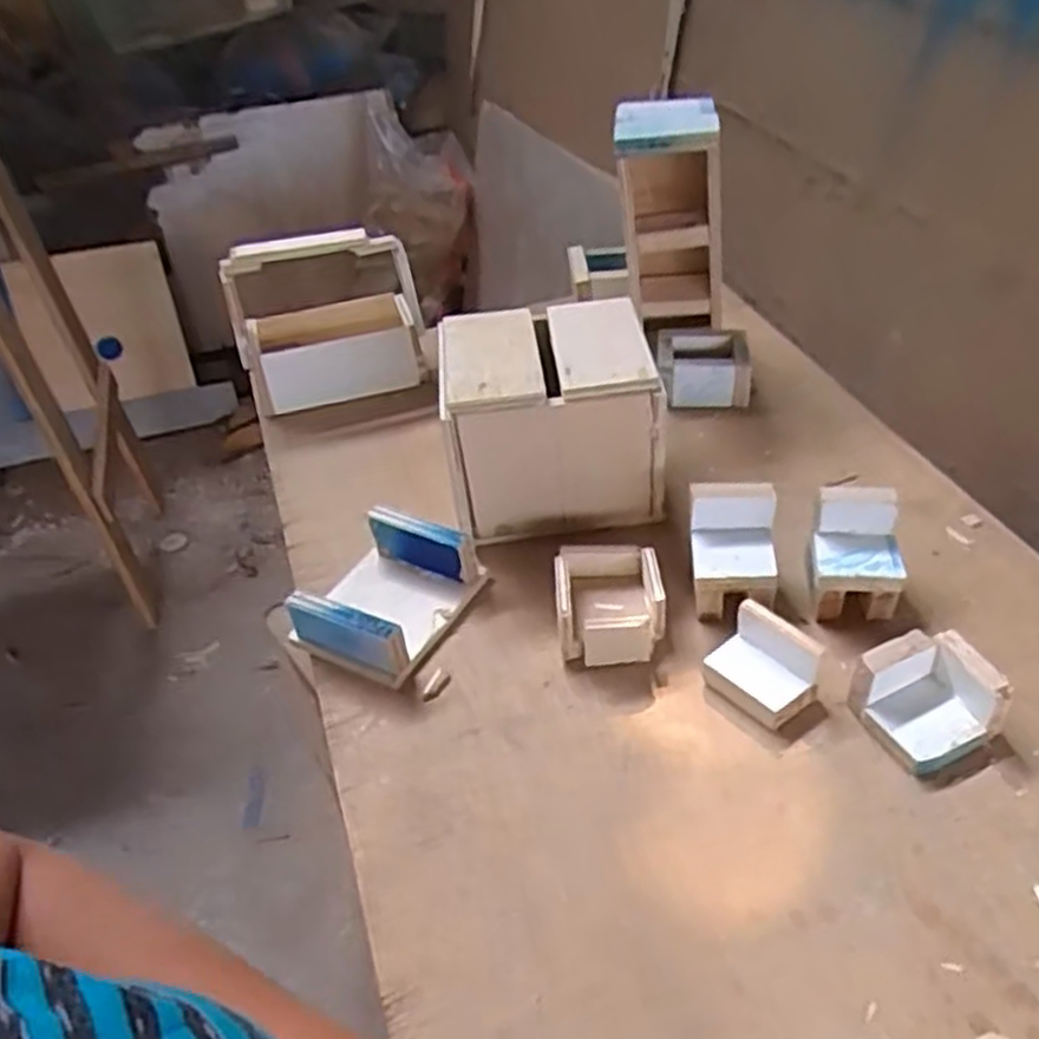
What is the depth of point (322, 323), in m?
0.821
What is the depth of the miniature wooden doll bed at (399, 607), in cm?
64.7
